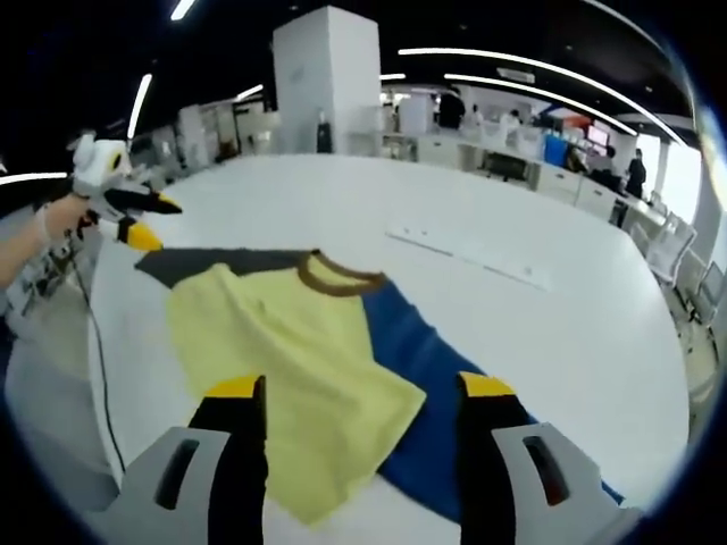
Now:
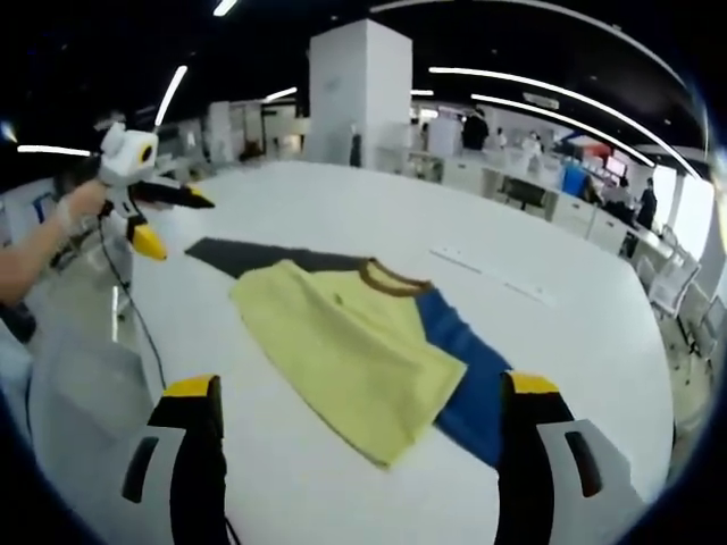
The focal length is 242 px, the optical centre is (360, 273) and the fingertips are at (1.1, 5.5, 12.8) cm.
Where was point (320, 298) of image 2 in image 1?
[239, 307]
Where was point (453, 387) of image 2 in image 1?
[405, 427]
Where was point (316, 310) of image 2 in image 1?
[237, 322]
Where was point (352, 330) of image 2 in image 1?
[269, 348]
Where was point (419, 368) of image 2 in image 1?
[354, 400]
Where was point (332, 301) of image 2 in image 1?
[252, 310]
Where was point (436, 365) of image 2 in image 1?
[382, 394]
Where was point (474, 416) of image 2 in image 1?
[431, 461]
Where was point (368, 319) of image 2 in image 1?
[293, 331]
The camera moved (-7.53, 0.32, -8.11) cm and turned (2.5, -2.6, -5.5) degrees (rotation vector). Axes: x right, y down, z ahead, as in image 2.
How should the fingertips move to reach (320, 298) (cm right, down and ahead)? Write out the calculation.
Match in image 1: (239, 307)
Lens distortion: too large to triangulate
Depth ≈ 34.3 cm
Right of the camera = (x - centre x) * depth / focal length = (320 - 360) * 34.3 / 242 = -5.7 cm
Down from the camera = (y - centre y) * depth / focal length = (298 - 273) * 34.3 / 242 = 3.5 cm
From the fingertips = (right, down, depth) - fingertips = (-5.7, 3.5, 34.3) - (1.1, 5.5, 12.8) = (-6.8, -2.0, 21.5) cm
Is that point where the fingertips would close? no
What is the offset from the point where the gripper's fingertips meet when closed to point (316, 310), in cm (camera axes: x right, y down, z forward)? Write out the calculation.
Match in image 1: (237, 322)
Lens distortion: too large to triangulate
Depth ≈ 34.0 cm
Right of the camera ≈ -6.3 cm
Down from the camera ≈ 5.3 cm
From the fingertips = (right, down, depth) - fingertips = (-6.3, 5.3, 34.0) - (1.1, 5.5, 12.8) = (-7.4, -0.2, 21.2) cm
Is that point where the fingertips would close? no
